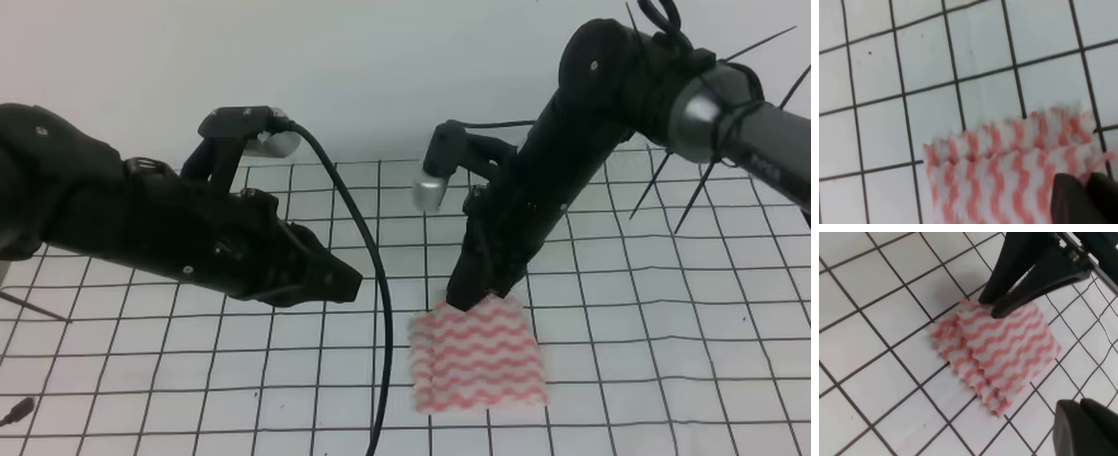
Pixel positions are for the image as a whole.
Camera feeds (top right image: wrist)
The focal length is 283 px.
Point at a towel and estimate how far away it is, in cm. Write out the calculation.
Location: (1006, 158)
Edges: (932, 196), (1101, 152)
Apparent size = √((1101 - 932)² + (196 - 152)²) = 175 px
Actual size ≈ 10.6 cm
Distance from the camera = focal length · actual size / apparent size = 283 · 10.6 / 175 = 17.1 cm
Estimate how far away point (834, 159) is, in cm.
23.6
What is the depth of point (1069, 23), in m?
0.184
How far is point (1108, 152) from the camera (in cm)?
16.6
